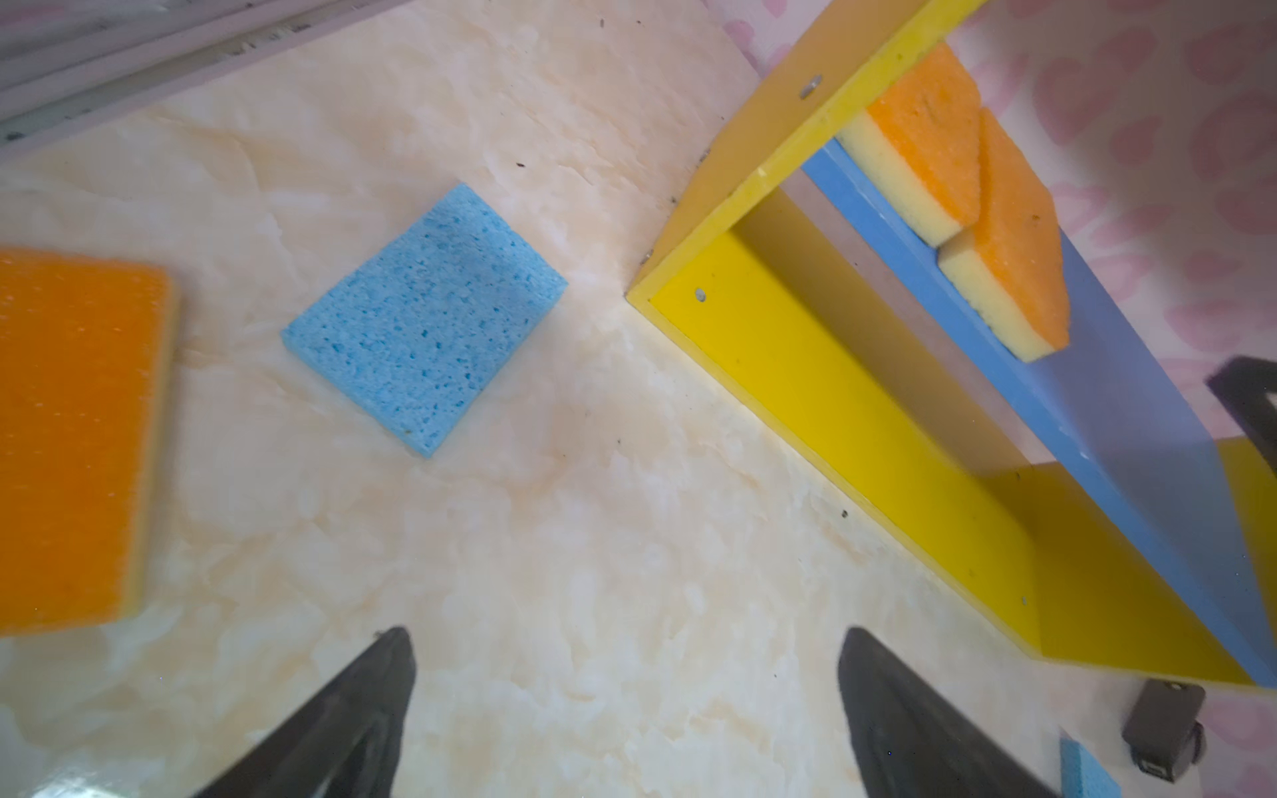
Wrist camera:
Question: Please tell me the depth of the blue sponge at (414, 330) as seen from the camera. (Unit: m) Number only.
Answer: 0.209

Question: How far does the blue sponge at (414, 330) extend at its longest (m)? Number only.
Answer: 0.118

